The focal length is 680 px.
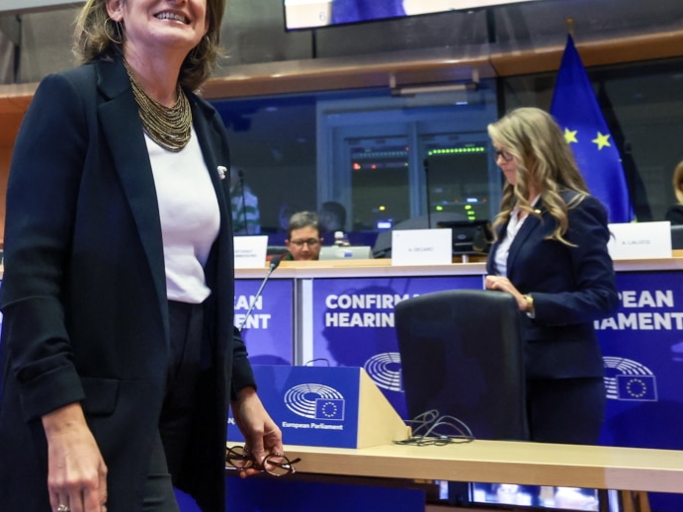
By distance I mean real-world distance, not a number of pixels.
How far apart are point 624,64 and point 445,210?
5.77ft

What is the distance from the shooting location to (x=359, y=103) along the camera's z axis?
18.7 ft

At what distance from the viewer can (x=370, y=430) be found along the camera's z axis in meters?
1.29

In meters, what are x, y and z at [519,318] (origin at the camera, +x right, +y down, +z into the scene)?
(0.46, 0.16, 1.73)

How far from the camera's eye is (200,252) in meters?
1.02

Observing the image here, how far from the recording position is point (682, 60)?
15.4 feet

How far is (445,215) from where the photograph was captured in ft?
17.9

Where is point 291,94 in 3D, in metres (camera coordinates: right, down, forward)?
(-0.41, -1.36, 5.78)

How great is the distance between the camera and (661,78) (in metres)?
4.76

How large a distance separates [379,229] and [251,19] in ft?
6.73

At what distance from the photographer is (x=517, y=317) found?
1.72 m

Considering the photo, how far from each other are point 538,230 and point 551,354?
1.22 feet

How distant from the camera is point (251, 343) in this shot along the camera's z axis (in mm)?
3074

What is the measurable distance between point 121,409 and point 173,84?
0.50 metres

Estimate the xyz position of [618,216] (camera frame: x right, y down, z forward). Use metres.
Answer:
(1.72, -0.24, 4.08)

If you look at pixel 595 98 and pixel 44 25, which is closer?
pixel 595 98

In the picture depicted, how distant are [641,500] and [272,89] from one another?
4996 millimetres

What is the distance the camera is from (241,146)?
610 centimetres

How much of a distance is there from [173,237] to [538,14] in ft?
15.3

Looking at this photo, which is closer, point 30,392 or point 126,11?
point 30,392

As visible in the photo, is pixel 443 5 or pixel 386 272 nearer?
pixel 386 272

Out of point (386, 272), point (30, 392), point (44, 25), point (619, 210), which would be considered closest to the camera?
point (30, 392)

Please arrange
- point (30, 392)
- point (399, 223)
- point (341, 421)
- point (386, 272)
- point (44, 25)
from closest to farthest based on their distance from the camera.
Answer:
point (30, 392)
point (341, 421)
point (386, 272)
point (399, 223)
point (44, 25)
